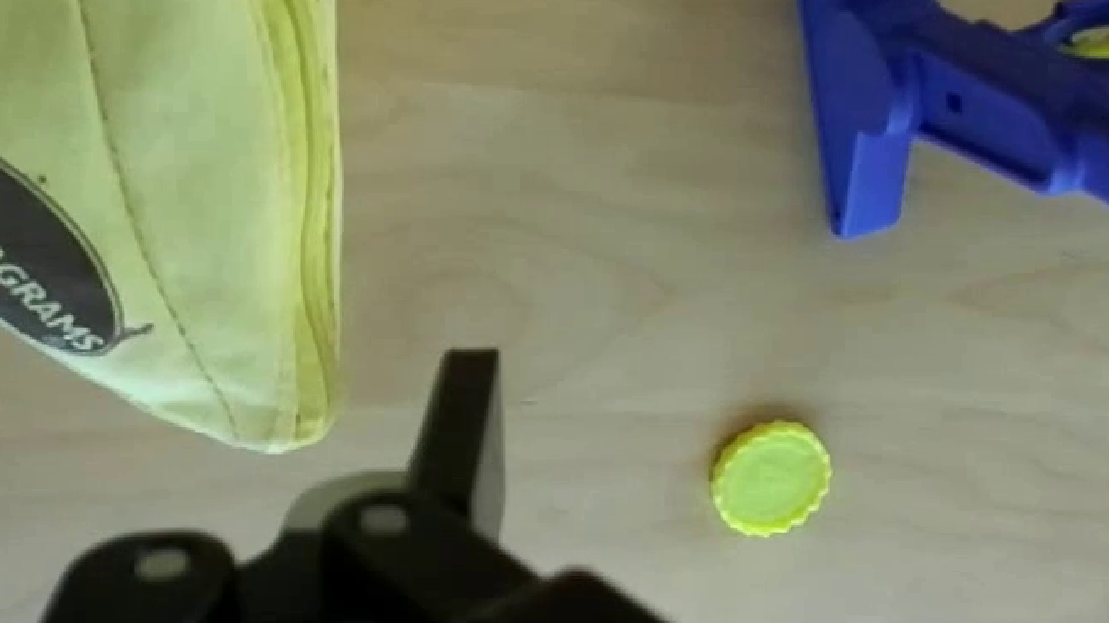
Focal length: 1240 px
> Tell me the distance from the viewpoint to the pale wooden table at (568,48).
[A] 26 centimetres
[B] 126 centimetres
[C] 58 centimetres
[A]
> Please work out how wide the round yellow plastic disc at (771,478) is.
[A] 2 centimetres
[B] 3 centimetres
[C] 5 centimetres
[B]
